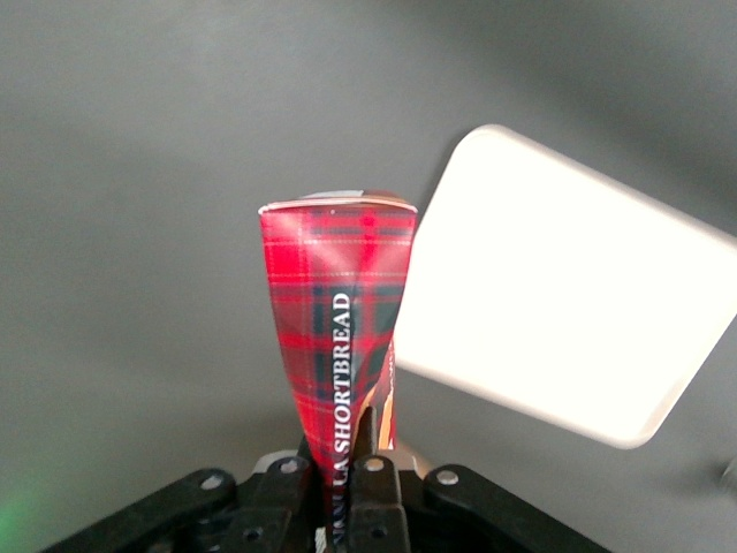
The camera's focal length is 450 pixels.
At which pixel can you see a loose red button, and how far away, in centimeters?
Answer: I can't answer that: there isn't a loose red button in the photo.
How far away does the surface at (606, 119) sit from the point where this was shot? Answer in a sentence.
Answer: The distance between the lens and the surface at (606, 119) is 44.7 cm.
Point to the box.
Answer: (335, 322)
Measure how far the surface at (247, 330) and the surface at (519, 194) are from each other. Answer in a sentence.
Answer: The surface at (247, 330) and the surface at (519, 194) are 32.6 cm apart.
